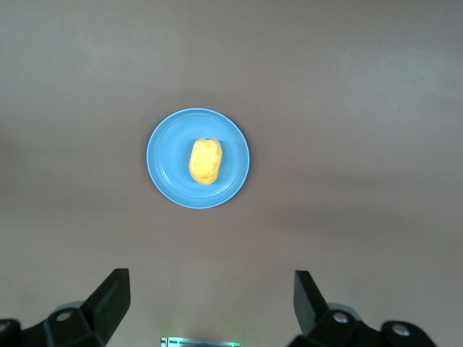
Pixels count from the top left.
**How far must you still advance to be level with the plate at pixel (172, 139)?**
approximately 15.7 inches

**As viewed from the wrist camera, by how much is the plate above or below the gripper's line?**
up by 3.3 inches

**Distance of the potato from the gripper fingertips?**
approximately 14.4 inches

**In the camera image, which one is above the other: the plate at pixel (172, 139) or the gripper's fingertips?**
the plate at pixel (172, 139)

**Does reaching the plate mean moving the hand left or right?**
left

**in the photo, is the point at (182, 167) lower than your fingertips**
no

